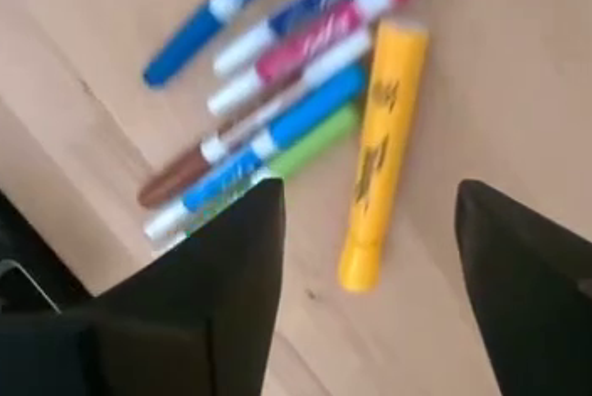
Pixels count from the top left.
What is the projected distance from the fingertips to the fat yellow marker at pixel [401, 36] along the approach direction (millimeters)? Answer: 109 mm from the fingertips.
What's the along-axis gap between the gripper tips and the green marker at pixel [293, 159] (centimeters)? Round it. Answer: 13 cm more.
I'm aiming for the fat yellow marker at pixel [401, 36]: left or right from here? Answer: My answer: right.
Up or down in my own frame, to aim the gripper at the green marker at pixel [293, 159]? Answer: Move down.
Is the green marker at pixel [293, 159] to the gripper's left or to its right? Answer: Left!
